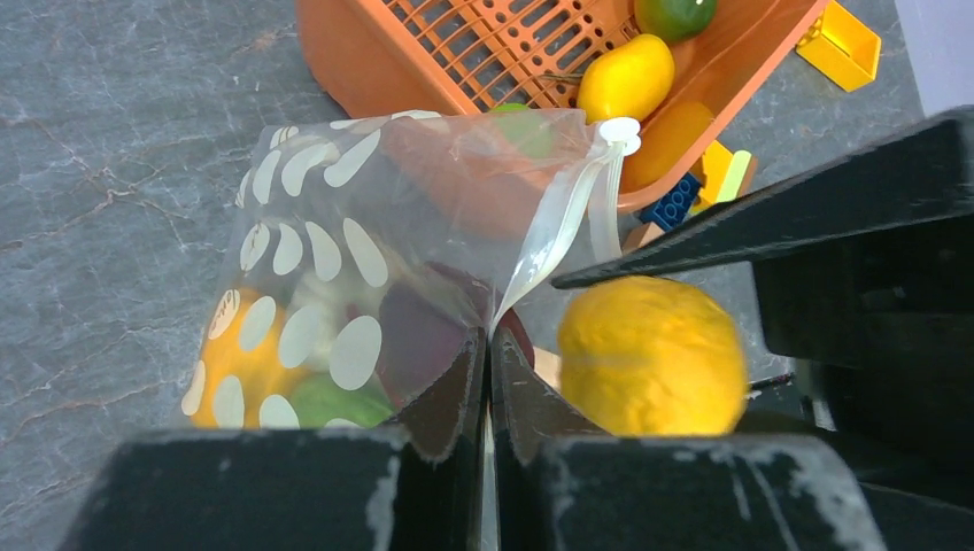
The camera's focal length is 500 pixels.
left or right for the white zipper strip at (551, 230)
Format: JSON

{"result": "right"}

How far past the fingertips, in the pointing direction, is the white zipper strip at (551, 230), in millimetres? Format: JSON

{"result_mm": 12}

